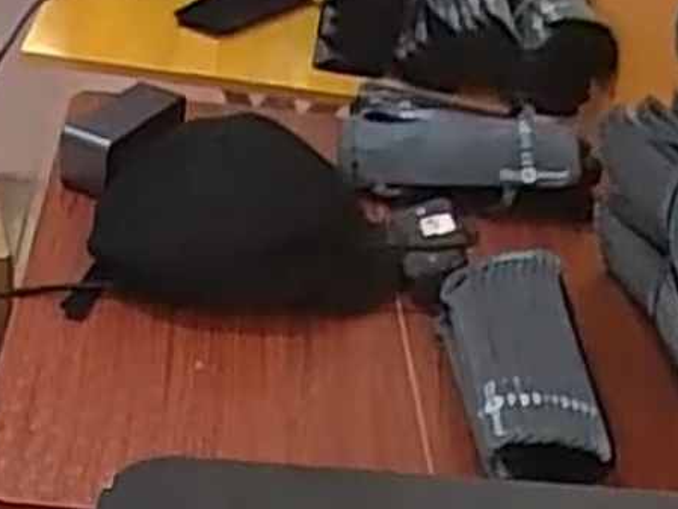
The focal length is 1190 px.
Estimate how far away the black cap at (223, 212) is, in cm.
86.5
